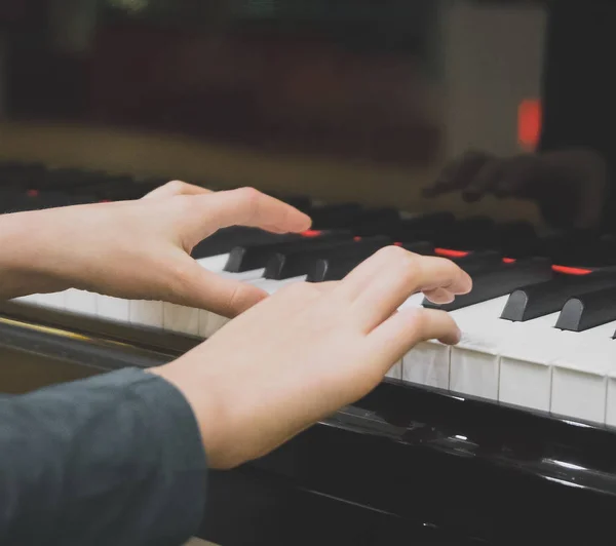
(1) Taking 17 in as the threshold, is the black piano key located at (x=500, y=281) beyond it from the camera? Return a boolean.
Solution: True
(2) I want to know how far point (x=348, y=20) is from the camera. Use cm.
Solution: 75.1
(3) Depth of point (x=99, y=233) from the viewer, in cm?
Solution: 63.3
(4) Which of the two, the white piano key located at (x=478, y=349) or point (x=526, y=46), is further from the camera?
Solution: point (x=526, y=46)
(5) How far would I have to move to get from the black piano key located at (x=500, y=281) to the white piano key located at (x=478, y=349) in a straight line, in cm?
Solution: 11.0
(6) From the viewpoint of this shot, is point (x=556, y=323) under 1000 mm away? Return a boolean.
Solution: True
